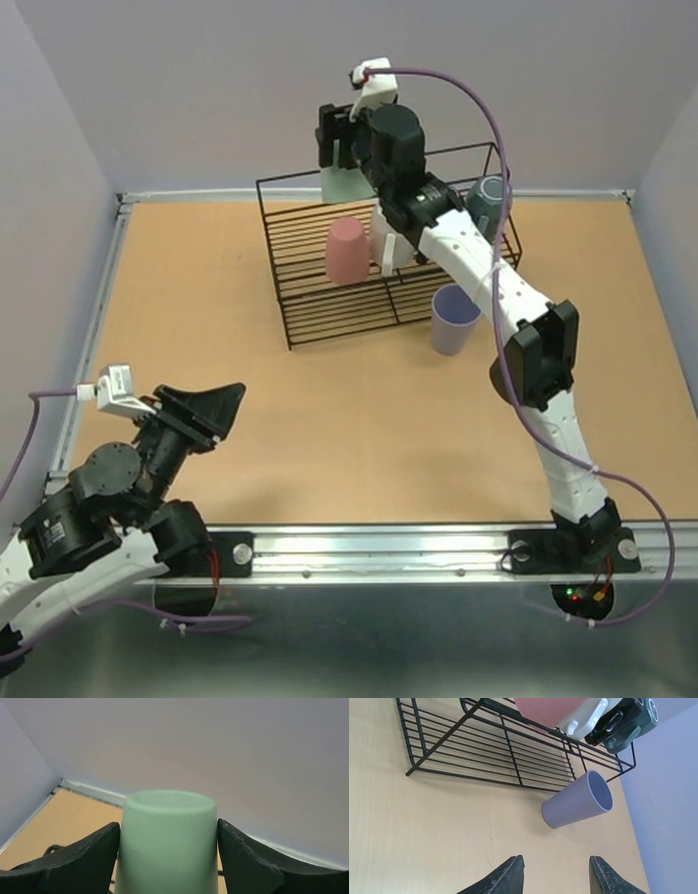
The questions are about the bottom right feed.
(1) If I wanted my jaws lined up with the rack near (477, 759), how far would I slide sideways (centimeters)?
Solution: left: 14.6 cm
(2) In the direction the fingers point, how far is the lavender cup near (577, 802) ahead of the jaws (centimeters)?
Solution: about 29.6 cm
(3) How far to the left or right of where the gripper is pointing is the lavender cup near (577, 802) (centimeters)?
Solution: right: 2.4 cm
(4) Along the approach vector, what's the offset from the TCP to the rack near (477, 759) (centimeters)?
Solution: about 32.3 cm
